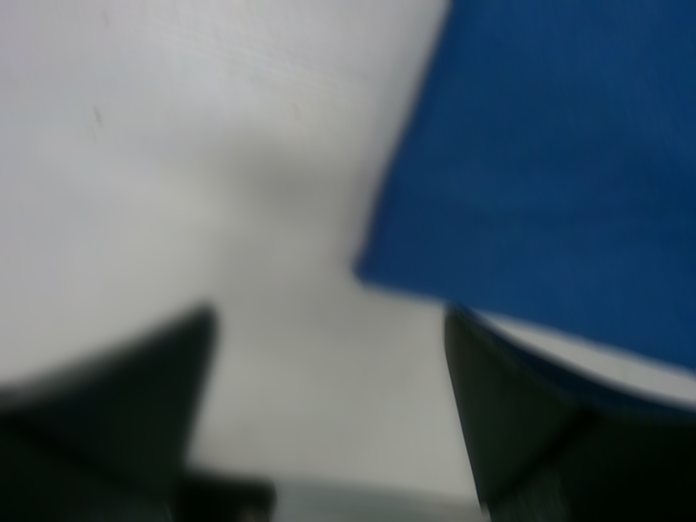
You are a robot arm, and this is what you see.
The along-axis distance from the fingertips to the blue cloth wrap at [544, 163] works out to 147 mm.
